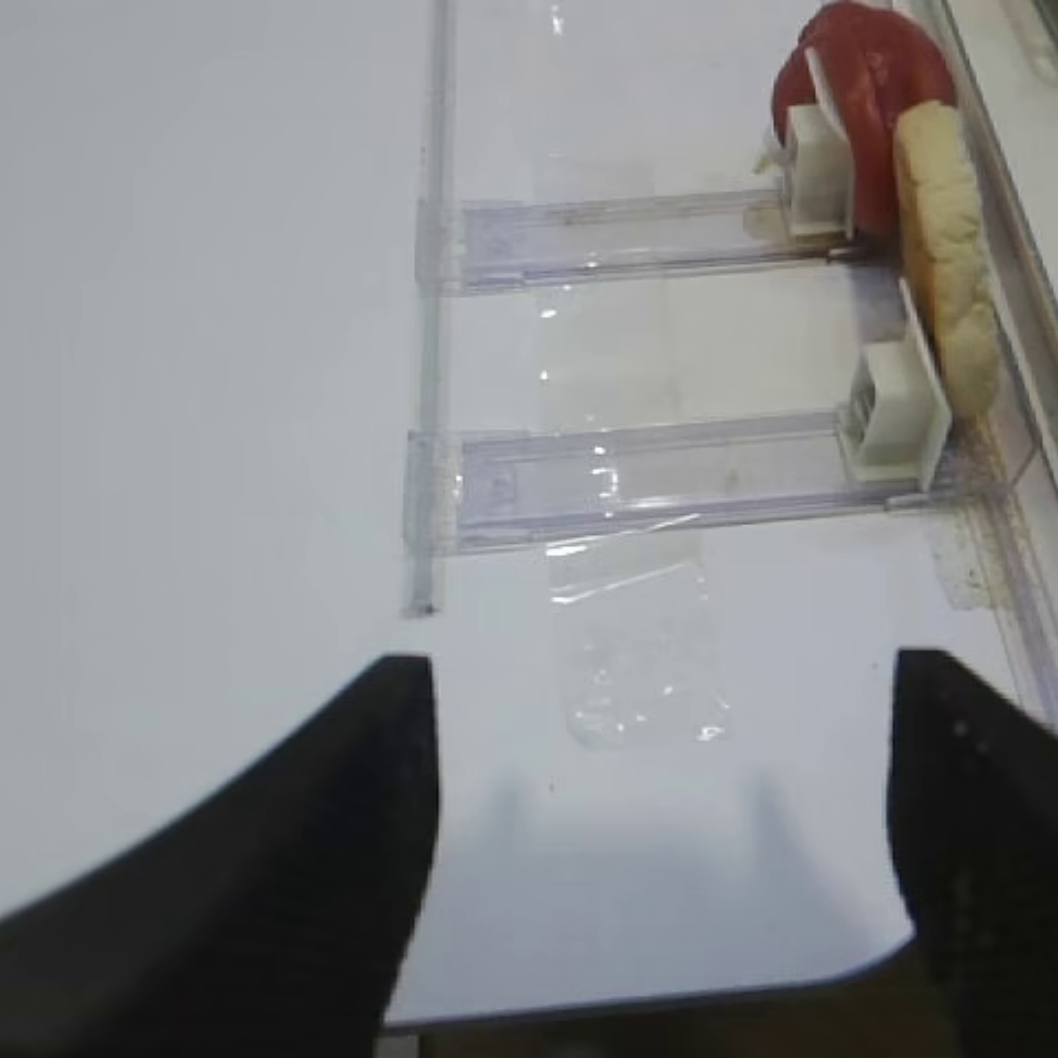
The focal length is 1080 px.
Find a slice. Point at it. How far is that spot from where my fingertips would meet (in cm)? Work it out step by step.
Where the fingertips would meet: at (666, 726), depth ≈ 12.1 cm
Slice: at (942, 203), depth ≈ 27.1 cm
Ahead = object depth - fingertip depth = 27.1 - 12.1 = 15.0 cm
Right of the fingertips ≈ 7.0 cm
Down from the fingertips ≈ -9.6 cm
Distance = sqrt(ahead^2 + right^2 + down^2) = sqrt(15.0^2 + 7.0^2 + (-9.6)^2) = 19.1 cm
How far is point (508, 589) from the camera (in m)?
0.307
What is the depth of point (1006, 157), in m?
0.399
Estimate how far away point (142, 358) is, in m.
0.356
